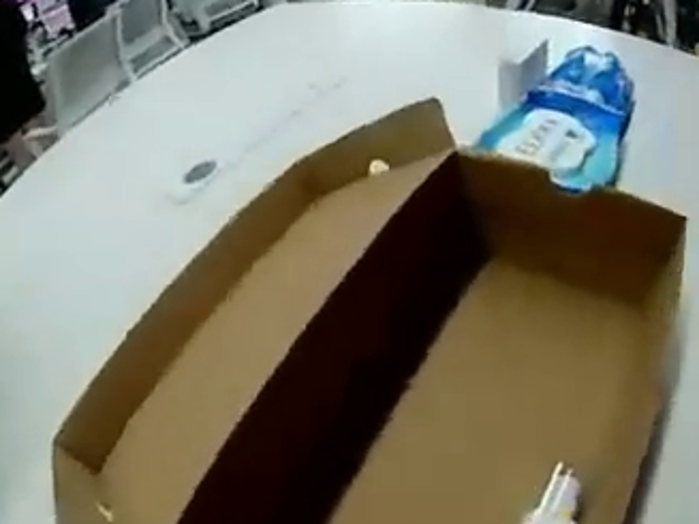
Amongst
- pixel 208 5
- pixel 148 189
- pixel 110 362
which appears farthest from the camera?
pixel 208 5

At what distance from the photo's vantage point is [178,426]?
216mm

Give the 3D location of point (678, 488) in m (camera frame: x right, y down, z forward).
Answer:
(0.183, 0.124, 0.181)

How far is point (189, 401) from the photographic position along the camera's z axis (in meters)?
0.231

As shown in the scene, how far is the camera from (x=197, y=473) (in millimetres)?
166

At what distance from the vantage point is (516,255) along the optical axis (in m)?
0.305

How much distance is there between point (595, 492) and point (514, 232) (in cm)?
17.7

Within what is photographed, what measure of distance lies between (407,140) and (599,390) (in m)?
0.209

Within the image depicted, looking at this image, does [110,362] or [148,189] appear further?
[148,189]

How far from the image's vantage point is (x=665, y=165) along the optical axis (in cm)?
37.5

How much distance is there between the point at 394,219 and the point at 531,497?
0.551ft

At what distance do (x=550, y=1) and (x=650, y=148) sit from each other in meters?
2.328

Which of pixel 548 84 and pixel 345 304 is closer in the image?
pixel 345 304

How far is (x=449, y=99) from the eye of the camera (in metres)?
0.513

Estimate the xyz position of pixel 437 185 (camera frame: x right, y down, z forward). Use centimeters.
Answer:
(5.1, -4.7, 26.9)

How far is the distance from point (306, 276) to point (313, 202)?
153 millimetres

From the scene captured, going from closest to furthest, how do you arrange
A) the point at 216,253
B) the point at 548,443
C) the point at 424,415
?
1. the point at 548,443
2. the point at 424,415
3. the point at 216,253

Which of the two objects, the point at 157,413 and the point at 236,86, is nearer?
the point at 157,413

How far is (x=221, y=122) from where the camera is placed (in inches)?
23.32

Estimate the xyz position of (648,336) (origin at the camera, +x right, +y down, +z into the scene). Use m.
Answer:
(0.165, 0.037, 0.209)

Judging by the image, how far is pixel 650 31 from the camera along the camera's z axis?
5.621 feet

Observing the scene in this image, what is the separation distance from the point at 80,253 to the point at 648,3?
8.045 ft

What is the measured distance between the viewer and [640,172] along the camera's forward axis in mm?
372
